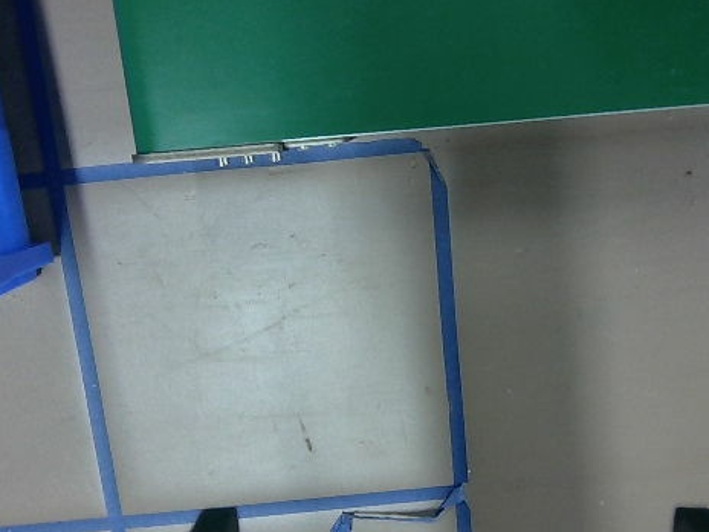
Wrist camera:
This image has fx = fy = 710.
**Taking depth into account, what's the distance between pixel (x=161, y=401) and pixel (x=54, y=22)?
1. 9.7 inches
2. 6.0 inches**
1. 9.7 inches

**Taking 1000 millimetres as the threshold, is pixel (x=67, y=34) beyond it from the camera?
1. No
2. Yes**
1. No

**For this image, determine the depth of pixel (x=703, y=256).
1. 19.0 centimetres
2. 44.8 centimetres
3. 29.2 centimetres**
2. 44.8 centimetres

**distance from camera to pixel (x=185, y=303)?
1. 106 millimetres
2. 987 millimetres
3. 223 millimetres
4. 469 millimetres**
4. 469 millimetres

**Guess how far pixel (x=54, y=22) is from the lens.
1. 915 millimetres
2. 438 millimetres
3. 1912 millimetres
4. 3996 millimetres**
2. 438 millimetres

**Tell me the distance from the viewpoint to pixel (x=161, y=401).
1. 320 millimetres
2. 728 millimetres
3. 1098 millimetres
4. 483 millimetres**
4. 483 millimetres

